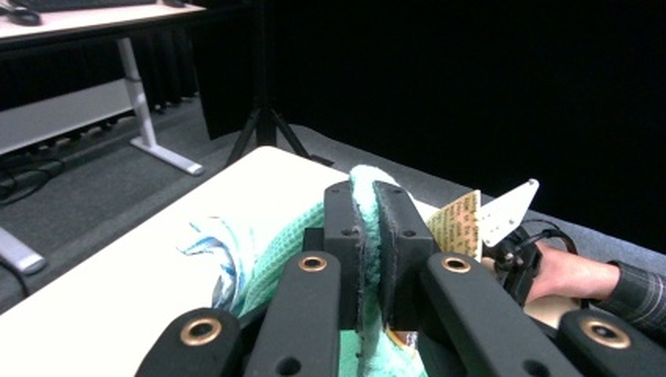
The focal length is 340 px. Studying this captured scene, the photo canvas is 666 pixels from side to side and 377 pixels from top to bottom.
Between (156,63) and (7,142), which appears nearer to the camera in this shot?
(7,142)

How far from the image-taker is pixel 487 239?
1.228ft

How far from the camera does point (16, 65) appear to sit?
1293mm

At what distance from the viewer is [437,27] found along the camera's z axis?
1.042 metres

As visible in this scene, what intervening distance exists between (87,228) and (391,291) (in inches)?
64.23

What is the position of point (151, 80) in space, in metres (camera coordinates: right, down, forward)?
(-1.131, -0.672, 2.111)

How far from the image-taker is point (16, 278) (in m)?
1.159

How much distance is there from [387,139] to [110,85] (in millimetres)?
1320

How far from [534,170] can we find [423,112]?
1.326 ft

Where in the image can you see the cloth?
(275, 252)

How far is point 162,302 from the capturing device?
1.344ft

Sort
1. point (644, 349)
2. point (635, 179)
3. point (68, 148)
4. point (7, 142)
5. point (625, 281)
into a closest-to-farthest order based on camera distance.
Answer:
point (644, 349)
point (625, 281)
point (635, 179)
point (7, 142)
point (68, 148)

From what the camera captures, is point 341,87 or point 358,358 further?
point 341,87

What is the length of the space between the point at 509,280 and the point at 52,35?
1.177 meters

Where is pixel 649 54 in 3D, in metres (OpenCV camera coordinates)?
(0.766, -0.326, 0.821)

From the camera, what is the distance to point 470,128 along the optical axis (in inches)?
44.40

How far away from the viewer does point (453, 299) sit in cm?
6.1

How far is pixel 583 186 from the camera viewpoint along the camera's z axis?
1.028 m
